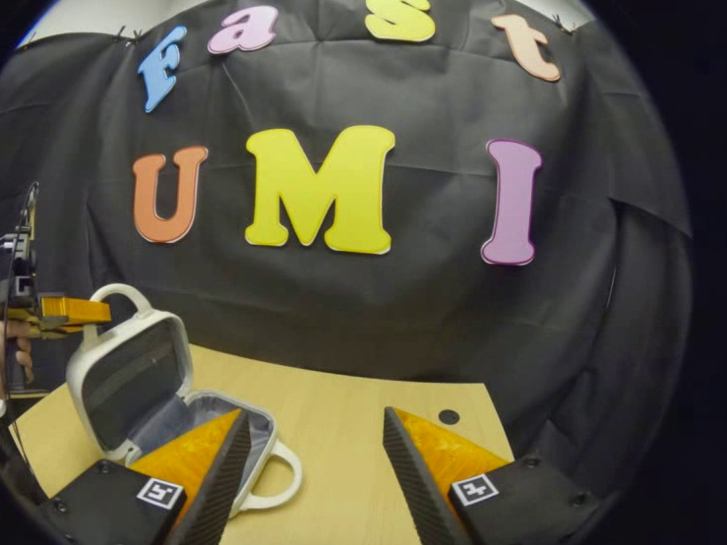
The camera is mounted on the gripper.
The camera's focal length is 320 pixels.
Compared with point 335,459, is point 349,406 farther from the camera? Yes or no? yes
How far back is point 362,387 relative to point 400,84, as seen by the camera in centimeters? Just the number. 15
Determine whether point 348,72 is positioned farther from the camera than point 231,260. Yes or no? no
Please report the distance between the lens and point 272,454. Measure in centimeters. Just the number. 49
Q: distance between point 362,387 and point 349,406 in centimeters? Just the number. 9
